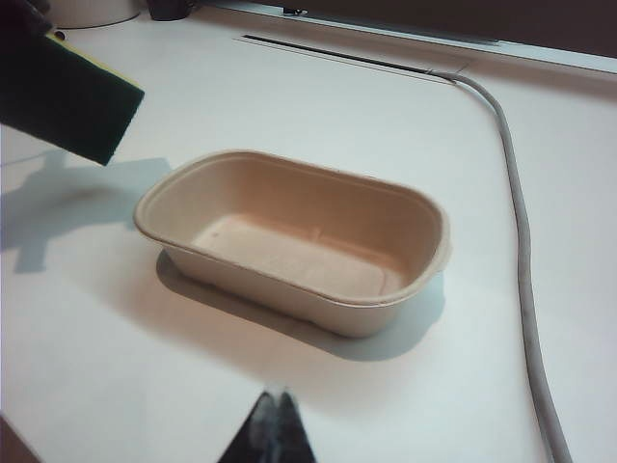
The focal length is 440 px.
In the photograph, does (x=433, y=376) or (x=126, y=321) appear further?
(x=126, y=321)

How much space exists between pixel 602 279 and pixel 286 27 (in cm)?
64.7

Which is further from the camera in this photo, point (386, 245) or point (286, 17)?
point (286, 17)

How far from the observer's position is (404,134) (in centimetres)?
43.4

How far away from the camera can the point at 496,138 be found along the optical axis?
1.369 ft

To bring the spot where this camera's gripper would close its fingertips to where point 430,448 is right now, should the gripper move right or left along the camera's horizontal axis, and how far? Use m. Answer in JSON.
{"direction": "right", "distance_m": 0.062}

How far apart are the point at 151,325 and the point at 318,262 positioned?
0.111 m

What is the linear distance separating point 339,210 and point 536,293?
0.436 ft

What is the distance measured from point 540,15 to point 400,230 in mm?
428

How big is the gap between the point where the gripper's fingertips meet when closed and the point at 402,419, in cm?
12.0

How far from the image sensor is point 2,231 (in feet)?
1.083

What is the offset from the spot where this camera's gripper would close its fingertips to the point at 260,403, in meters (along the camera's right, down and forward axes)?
(-0.016, 0.036, 0.096)

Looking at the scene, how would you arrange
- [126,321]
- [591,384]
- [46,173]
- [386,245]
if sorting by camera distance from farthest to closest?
[46,173]
[386,245]
[126,321]
[591,384]

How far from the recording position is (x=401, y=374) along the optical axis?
0.229 metres

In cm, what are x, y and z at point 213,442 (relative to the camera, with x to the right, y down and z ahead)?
(-4.7, 9.7, 20.3)

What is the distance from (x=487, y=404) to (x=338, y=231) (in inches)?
5.59

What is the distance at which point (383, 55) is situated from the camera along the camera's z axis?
24.34 inches

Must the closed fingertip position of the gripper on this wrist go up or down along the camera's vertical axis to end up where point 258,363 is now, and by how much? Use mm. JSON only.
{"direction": "down", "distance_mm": 26}

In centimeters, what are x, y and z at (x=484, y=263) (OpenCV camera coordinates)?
(11.2, 2.1, 29.0)

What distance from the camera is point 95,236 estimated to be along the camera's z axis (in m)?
0.323

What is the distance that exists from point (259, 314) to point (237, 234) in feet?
0.263

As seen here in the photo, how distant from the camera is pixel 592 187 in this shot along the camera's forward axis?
34.7 cm

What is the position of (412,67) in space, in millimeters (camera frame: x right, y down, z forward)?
(127, -215, 576)

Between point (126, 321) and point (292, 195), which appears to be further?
point (292, 195)

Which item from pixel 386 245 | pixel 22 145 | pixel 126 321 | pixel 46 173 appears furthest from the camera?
pixel 22 145

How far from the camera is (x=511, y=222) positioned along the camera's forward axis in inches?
12.62

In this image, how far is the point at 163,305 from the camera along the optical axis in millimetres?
270
